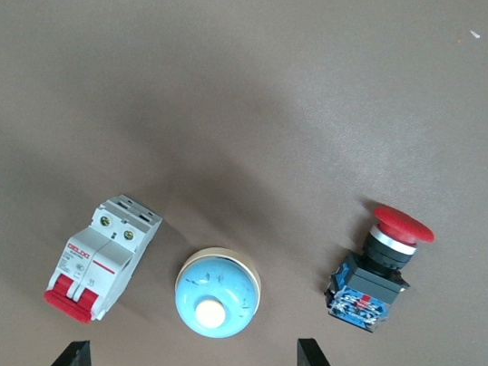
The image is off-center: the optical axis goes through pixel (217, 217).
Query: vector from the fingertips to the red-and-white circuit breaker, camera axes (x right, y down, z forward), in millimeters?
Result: (-57, -35, 43)
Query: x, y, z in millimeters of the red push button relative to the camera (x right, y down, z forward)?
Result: (102, 32, 222)
